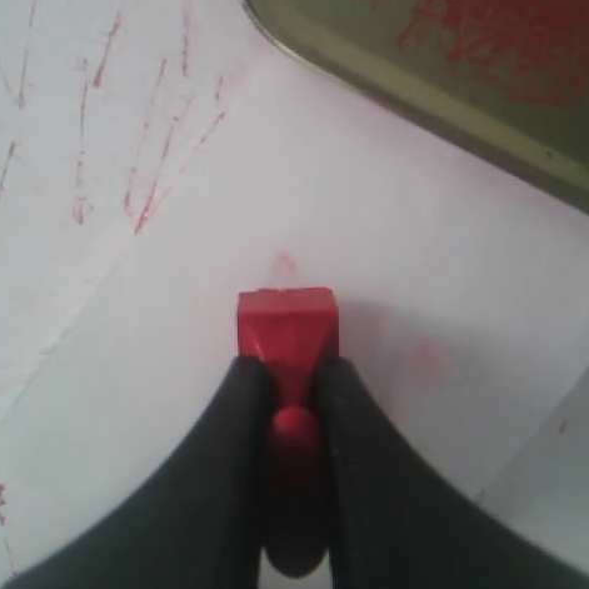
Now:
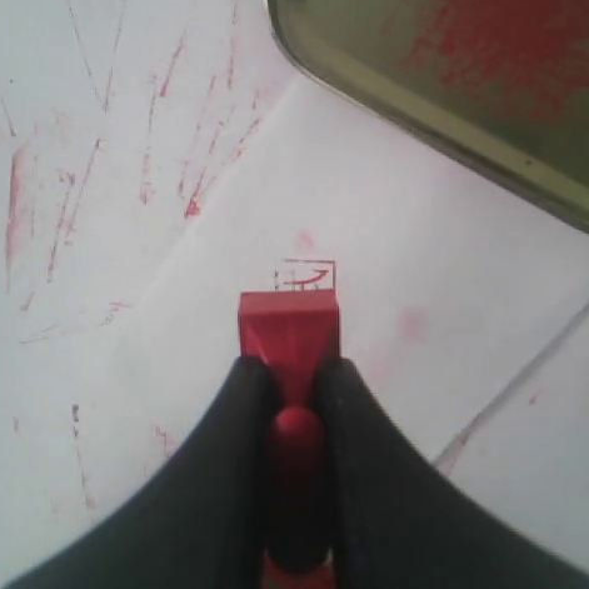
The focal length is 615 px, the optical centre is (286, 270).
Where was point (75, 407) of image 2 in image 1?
[0, 486]
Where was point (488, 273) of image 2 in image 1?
[508, 282]
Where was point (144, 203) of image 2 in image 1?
[79, 223]
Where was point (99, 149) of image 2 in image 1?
[14, 156]
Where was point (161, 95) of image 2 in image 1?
[95, 85]
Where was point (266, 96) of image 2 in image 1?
[232, 84]
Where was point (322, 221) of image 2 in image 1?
[309, 233]
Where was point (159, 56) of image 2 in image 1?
[89, 37]
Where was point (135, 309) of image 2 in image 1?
[74, 355]
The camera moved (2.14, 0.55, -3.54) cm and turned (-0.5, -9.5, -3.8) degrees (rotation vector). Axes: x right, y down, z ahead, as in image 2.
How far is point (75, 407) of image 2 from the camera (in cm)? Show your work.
Same point in image 1: (0, 486)
Lens distortion: small
With the camera's turn undone = (0, 486) rotated by (0.5, 9.5, 3.8) degrees = (104, 452)
Parallax in y = 452 − 407 = 45 px
Pixels from centre = 452 − 270 = 182 px
Depth = (focal length × move down − pixels from centre × move ahead) ÷ parallax = (615 × 0.55 − 182 × (-3.54)) ÷ 45 = (338.25 − (-644.28)) ÷ 45 = 982.53 ÷ 45 = 21.8 cm
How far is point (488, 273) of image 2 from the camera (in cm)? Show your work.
Same point in image 1: (508, 282)
Lens distortion: small
With the camera's turn undone = (508, 282) rotated by (0.5, 9.5, 3.8) degrees = (630, 297)
Parallax in x = 630 − 488 = 142 px
Pixels from centre = 630 − 286 = 344 px
Depth = (focal length × move right − pixels from centre × move ahead) ÷ parallax = (615 × 2.14 − 344 × (-3.54)) ÷ 142 = (1316.1 − (-1217.76)) ÷ 142 = 2533.86 ÷ 142 = 17.8 cm
